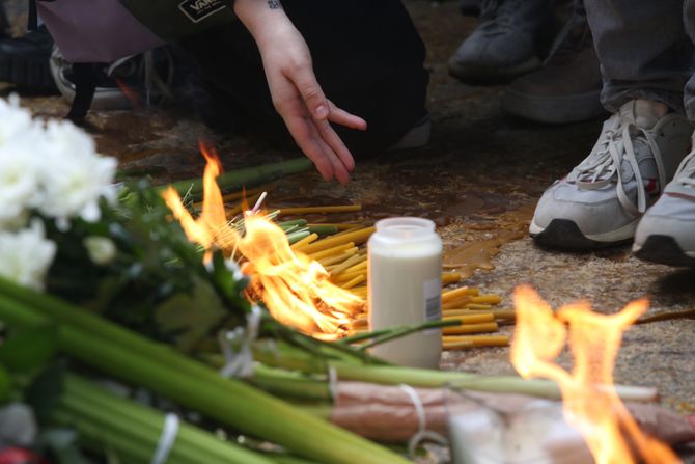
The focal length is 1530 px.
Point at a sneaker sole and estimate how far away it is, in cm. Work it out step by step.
Location: (572, 237)
Endpoints: (530, 232), (630, 242)
Span in the image = √((630 - 530)² + (242 - 232)²) = 100 px
True span ≈ 11.3 cm
Distance = focal length · true span / span in the image = 1530 · 11.3 / 100 = 172.9 cm
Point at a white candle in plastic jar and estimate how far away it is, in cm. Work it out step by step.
Location: (406, 289)
Endpoints: (401, 218), (411, 365)
Span in the image = √((411 - 401)² + (365 - 218)²) = 147 px
True span ≈ 13.5 cm
Distance = focal length · true span / span in the image = 1530 · 13.5 / 147 = 140.5 cm
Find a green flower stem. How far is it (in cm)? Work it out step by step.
Location: (422, 375)
Endpoints: (254, 356), (652, 400)
Span in the image = √((652 - 254)² + (400 - 356)²) = 400 px
True span ≈ 33.3 cm
Distance = focal length · true span / span in the image = 1530 · 33.3 / 400 = 127.4 cm
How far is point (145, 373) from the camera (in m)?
1.159
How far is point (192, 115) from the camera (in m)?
2.370
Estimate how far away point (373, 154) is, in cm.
213.5
